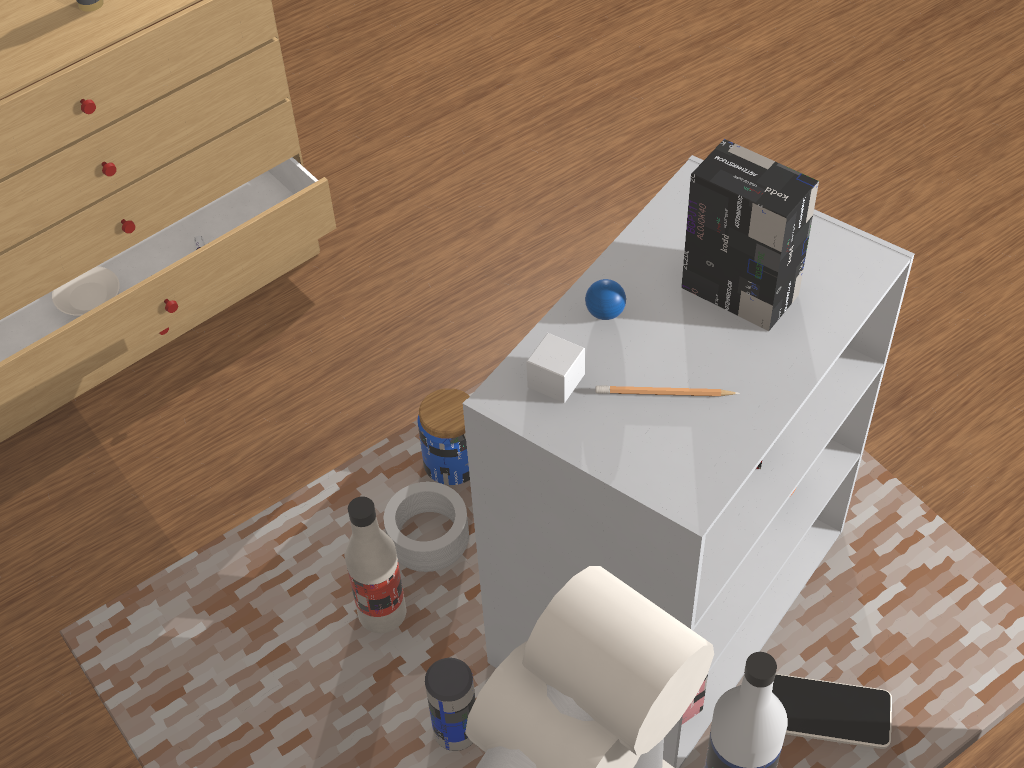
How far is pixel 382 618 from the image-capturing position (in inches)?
69.86

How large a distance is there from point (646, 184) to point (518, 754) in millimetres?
2456

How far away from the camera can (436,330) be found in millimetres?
3263

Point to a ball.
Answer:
(605, 299)

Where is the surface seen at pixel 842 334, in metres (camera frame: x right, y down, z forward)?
(0.318, -0.048, 1.412)

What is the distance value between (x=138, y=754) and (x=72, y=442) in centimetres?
150.6

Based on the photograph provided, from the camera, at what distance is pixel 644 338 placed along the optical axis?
1.417 meters

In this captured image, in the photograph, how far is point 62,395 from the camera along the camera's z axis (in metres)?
3.137

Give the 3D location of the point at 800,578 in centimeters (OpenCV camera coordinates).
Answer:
(35.8, 24.1, 182.2)

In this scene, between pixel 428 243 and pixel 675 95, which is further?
pixel 675 95

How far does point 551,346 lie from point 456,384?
5.936ft

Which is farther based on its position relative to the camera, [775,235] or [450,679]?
[450,679]

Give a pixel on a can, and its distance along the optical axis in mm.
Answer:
(450, 701), 1600 mm

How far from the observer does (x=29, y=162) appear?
2714 millimetres

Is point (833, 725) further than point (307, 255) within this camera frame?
No

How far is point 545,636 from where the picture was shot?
1.212 meters

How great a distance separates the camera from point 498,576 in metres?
1.586

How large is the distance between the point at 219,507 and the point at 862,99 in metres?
1.901

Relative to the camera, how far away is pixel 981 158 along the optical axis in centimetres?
354.8
